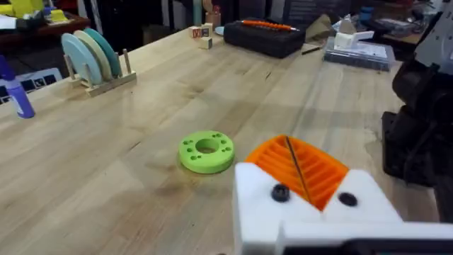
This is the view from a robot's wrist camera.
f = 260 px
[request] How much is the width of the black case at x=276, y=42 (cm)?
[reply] 7.5
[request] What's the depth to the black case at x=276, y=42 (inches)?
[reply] 30.2
